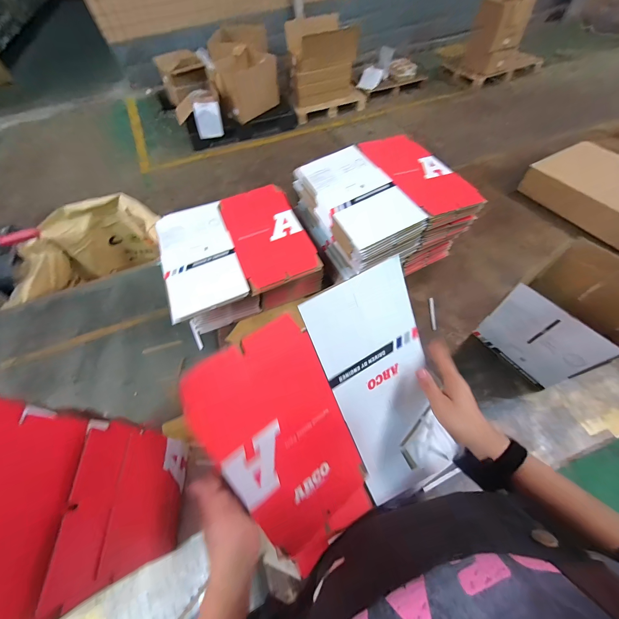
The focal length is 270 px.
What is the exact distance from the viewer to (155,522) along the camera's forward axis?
0.426 metres

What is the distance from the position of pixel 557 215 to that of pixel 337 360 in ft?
2.970

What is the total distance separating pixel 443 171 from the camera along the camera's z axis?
68.6 centimetres

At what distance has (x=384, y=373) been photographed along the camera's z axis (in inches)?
17.19

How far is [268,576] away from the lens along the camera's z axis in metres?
0.451

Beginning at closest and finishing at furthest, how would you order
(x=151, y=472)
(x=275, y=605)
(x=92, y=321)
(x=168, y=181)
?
1. (x=275, y=605)
2. (x=151, y=472)
3. (x=92, y=321)
4. (x=168, y=181)

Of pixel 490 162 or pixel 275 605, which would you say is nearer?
pixel 275 605

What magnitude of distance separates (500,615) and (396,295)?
32.1 centimetres

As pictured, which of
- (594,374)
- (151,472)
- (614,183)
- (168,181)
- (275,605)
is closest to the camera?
(275,605)

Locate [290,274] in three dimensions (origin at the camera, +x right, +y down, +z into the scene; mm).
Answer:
(-42, -77, 610)

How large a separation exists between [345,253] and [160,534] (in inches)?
25.33

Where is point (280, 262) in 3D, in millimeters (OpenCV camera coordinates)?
(-67, -108, 628)

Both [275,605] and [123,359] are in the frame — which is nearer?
[275,605]

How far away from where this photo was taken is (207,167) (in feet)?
7.417

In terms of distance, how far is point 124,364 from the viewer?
0.673m

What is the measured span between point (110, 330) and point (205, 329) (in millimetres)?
265

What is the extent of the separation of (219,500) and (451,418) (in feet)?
1.058

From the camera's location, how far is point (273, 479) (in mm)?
365

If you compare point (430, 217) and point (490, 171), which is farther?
point (490, 171)

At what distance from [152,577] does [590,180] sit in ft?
4.982

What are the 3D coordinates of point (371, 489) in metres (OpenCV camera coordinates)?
(0.105, 0.304, 0.461)

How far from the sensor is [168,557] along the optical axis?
1.539 ft

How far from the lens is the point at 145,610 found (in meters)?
0.435
